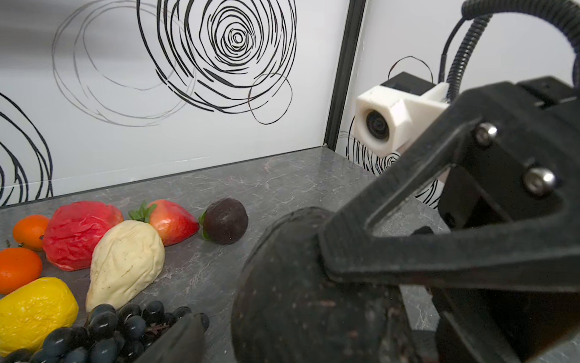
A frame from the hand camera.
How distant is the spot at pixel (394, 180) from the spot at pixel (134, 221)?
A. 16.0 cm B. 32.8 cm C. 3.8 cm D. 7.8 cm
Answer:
B
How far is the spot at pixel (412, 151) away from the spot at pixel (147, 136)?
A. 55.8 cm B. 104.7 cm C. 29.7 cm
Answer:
A
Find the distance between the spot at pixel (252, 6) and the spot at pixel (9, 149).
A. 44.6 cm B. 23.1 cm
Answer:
A
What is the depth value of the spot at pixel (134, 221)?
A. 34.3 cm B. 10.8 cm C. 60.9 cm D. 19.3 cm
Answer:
A
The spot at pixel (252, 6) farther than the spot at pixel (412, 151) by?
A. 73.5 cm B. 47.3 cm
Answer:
B
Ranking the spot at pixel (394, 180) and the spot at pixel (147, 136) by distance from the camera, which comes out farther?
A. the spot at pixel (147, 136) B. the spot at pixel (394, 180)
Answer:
A
